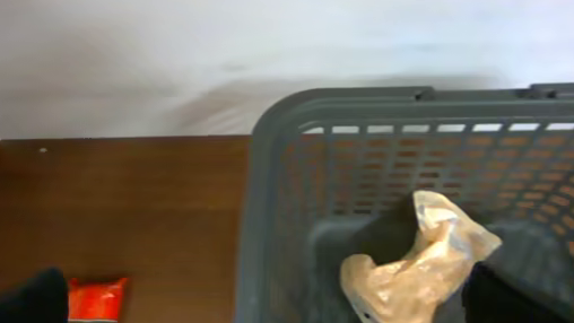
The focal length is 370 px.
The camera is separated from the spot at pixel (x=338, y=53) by 51.8 centimetres.
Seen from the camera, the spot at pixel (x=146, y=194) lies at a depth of 64.0 centimetres.
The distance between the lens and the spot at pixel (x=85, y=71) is 56.5 centimetres.
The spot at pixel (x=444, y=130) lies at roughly 39.7 centimetres from the camera.
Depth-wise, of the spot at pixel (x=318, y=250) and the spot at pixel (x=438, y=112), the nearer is the spot at pixel (x=438, y=112).
